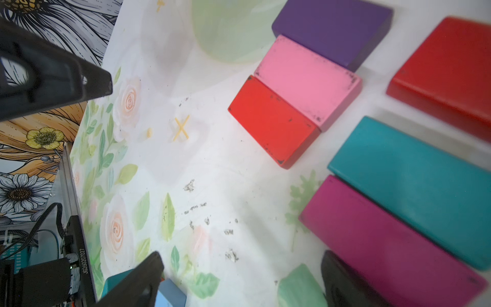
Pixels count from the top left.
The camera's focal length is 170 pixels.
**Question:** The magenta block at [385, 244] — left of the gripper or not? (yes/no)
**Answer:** No

